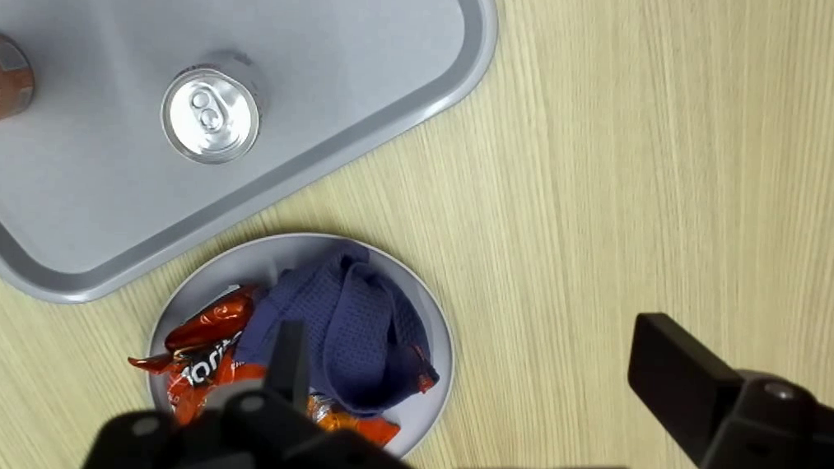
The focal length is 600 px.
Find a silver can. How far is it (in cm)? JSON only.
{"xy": [211, 116], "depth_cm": 33.9}
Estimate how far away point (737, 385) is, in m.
0.119
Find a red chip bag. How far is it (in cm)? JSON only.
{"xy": [207, 370], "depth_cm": 44.5}
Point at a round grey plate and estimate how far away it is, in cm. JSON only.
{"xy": [257, 259], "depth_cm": 48.4}
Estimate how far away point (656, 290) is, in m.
0.541
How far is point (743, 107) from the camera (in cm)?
48.0
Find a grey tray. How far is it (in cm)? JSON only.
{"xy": [88, 190], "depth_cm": 45.2}
